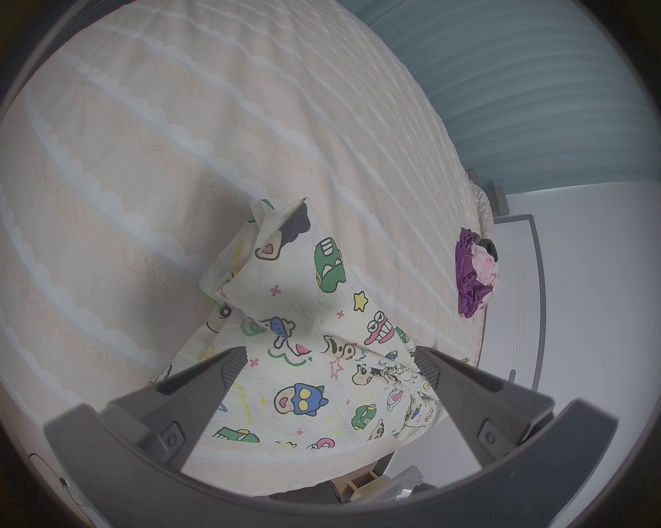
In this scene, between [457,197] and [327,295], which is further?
[457,197]

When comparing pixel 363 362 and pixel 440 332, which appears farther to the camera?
pixel 440 332

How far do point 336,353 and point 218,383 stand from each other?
115mm

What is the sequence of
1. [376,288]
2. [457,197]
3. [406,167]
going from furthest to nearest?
[457,197]
[406,167]
[376,288]

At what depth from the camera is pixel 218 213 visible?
121 mm

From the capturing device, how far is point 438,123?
637mm

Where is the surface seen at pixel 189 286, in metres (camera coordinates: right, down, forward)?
(-0.099, 0.016, 0.106)

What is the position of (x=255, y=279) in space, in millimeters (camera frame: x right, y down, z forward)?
(-48, 10, 112)

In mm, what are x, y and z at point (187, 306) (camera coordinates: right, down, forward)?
(-101, 30, 104)

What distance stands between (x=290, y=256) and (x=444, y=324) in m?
0.477

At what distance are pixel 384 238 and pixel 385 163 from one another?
0.453 ft

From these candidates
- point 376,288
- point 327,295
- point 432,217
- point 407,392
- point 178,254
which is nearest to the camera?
point 178,254

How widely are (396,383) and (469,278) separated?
0.513 metres

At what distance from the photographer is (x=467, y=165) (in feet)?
3.881

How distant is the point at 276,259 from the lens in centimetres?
11.8

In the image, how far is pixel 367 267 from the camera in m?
0.224

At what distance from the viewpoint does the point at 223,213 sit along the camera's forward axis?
0.123 meters

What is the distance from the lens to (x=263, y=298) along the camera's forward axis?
0.117 m

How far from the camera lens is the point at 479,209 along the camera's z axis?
0.952 metres

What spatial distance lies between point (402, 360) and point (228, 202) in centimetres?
28.0

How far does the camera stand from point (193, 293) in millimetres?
108

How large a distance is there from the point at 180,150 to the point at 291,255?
0.413 ft

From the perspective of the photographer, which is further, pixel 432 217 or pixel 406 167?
pixel 432 217
